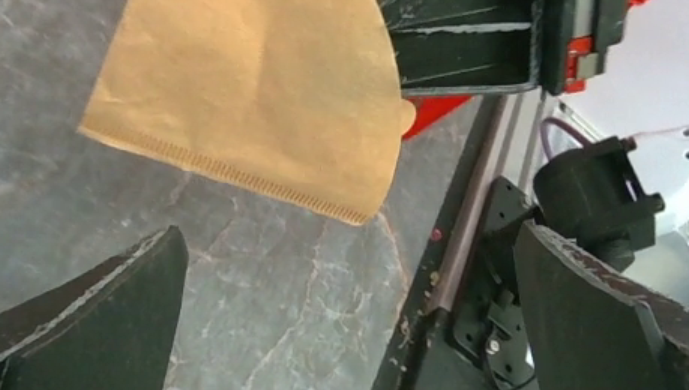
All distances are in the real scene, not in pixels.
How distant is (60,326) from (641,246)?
0.453 m

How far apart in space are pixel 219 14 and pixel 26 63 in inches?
10.34

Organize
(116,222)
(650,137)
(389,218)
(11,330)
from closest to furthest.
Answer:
(11,330) < (116,222) < (650,137) < (389,218)

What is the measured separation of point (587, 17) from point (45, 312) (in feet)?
0.578

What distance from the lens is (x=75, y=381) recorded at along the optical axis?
0.091 meters

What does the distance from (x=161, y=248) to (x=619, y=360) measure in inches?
3.41

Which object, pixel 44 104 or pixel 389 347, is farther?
pixel 389 347

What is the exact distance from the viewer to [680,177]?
42.9 centimetres

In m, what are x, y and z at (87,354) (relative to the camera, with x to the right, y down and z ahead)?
(-0.037, 0.023, 0.095)

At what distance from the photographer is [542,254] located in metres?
0.127

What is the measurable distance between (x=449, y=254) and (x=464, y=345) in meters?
0.081

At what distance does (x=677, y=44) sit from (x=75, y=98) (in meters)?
0.609

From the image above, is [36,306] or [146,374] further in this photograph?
[146,374]

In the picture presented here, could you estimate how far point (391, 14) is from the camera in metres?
0.213

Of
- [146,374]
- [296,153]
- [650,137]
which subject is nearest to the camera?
[146,374]

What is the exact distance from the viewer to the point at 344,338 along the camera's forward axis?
0.437 metres

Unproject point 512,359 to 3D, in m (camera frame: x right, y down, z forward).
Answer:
(0.128, 0.125, 0.498)

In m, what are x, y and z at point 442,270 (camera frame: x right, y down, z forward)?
(0.078, 0.060, 0.518)

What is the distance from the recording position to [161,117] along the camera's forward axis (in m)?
0.212

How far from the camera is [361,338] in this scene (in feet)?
1.463

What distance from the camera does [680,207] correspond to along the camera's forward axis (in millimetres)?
427

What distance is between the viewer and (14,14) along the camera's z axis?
1.383 ft

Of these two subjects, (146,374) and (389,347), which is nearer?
(146,374)
